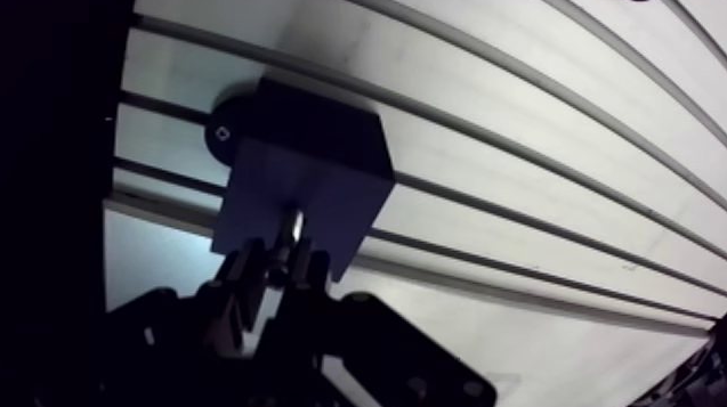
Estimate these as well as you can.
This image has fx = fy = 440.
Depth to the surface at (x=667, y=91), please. Maybe 261 mm.
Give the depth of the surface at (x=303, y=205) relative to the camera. 209 mm or so.
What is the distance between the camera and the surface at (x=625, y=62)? Estimated at 244 mm.
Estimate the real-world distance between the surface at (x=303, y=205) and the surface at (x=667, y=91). Best guess: 274 mm.
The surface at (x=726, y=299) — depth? Roughly 463 mm.
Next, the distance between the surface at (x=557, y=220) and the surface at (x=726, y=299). Around 418 mm.
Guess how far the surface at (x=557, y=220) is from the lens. Roughly 326 mm from the viewpoint.
